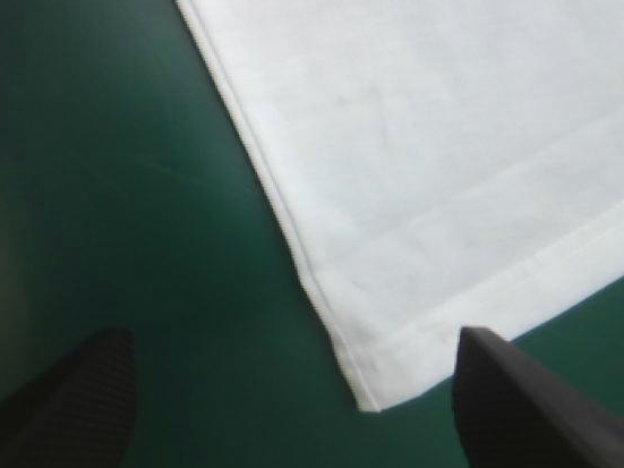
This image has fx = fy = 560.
> From the camera's point of view, is point column 73, row 282 or point column 599, row 71 farther away?
In terms of distance to the camera, between point column 599, row 71 and point column 73, row 282 the larger belongs to point column 599, row 71.
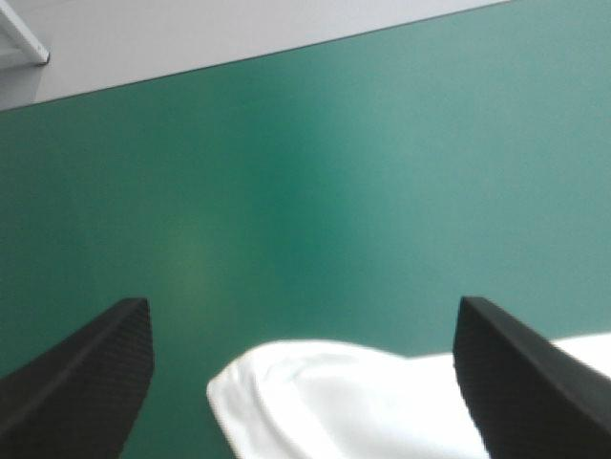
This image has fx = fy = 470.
> From the camera's point of view, is point column 77, row 147 or point column 343, row 316 farther away?
In terms of distance to the camera, between point column 343, row 316 and point column 77, row 147 the larger belongs to point column 77, row 147.
